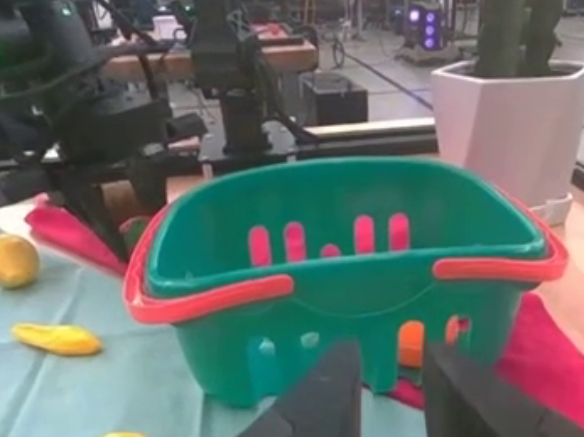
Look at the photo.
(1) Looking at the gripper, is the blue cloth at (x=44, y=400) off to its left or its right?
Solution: left
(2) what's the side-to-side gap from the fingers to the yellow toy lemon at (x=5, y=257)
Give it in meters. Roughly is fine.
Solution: 0.29 left
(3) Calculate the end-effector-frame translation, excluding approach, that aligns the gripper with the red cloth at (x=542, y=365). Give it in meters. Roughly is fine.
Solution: 0.11 right, then 0.12 down
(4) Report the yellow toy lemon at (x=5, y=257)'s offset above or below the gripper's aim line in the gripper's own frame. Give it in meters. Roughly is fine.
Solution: 0.09 down
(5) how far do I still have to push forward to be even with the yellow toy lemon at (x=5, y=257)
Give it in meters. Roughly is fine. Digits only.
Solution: 0.33
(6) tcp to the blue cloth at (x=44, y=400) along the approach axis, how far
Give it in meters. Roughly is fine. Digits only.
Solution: 0.19
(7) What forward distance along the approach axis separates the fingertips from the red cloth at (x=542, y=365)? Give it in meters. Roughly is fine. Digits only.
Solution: 0.20
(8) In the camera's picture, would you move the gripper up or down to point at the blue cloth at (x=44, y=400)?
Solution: down
